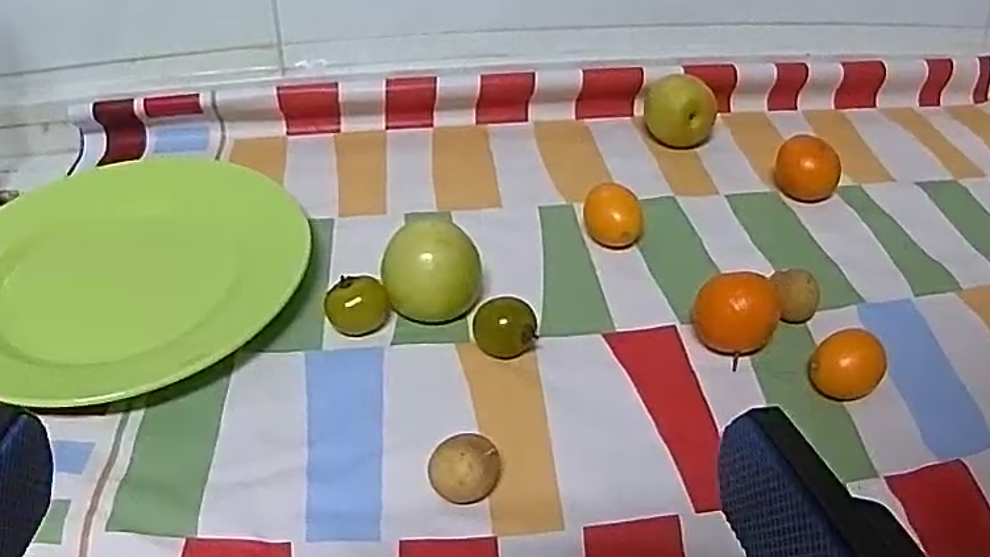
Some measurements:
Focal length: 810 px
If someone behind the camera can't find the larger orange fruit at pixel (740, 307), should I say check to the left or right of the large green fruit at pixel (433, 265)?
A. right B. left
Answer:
A. right
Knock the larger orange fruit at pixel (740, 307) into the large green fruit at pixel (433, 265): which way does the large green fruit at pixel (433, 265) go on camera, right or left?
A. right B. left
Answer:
B. left
